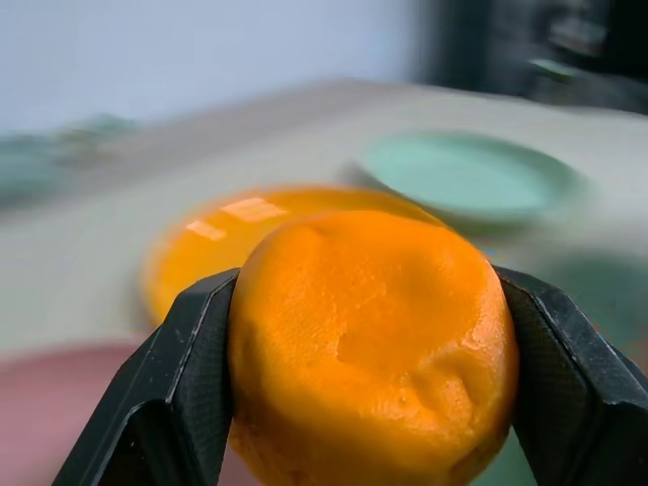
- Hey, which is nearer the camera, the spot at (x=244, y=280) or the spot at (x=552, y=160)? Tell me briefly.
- the spot at (x=244, y=280)
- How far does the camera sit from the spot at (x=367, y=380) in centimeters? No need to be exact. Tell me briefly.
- About 6 centimetres.
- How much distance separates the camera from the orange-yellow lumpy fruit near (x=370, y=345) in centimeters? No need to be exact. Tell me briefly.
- Somewhere near 7 centimetres.
